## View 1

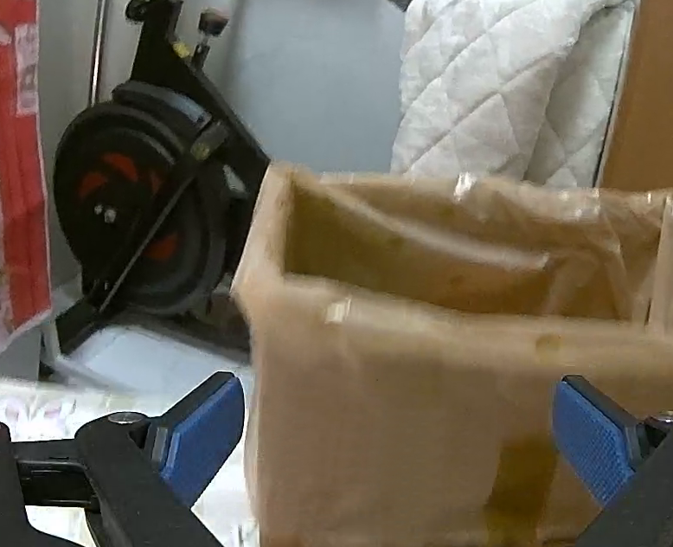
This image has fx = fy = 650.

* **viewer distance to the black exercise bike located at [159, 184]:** 129.1cm
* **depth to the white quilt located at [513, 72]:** 78.1cm
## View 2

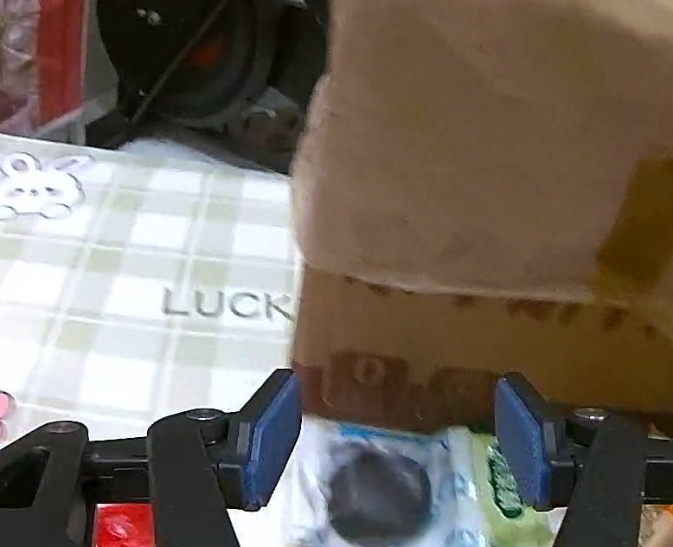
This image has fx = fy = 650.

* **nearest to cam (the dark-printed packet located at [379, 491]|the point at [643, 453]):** The point at [643, 453]
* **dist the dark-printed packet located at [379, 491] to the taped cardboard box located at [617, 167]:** 16.4cm
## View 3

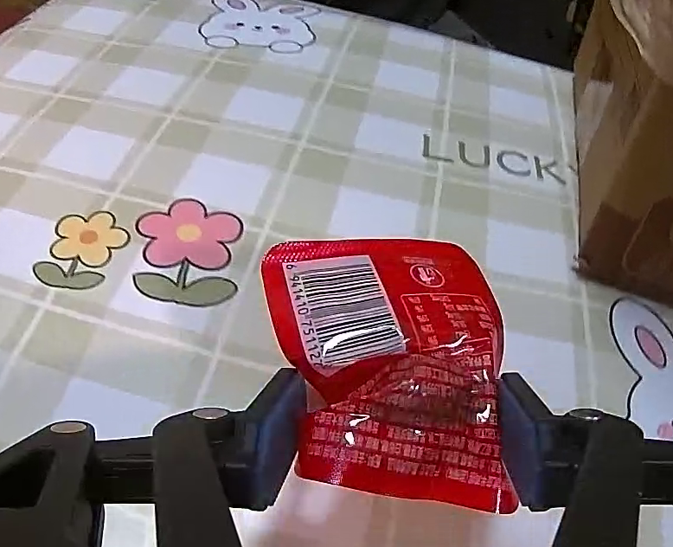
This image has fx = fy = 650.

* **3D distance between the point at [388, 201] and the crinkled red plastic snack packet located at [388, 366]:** 14.5cm
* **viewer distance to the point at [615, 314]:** 25.0cm
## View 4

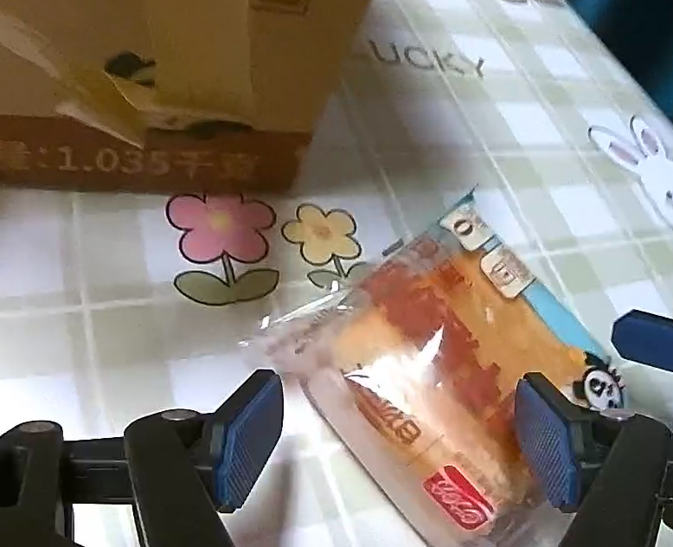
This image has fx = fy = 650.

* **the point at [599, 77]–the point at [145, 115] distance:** 28.9cm
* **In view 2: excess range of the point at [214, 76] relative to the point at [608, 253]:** 105.6cm
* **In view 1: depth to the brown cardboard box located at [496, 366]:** 24.2cm
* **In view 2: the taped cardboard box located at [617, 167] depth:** 20.4cm
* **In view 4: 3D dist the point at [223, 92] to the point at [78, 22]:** 5.0cm
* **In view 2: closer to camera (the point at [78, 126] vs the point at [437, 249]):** The point at [437, 249]
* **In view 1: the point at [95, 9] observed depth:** 154.7cm
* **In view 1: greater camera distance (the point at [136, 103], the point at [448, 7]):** The point at [136, 103]
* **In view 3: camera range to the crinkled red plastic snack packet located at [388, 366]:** 15.1cm
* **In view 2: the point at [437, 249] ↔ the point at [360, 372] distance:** 7.7cm
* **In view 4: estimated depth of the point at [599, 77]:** 36.4cm
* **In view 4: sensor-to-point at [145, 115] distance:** 19.1cm
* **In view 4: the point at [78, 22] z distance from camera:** 15.7cm
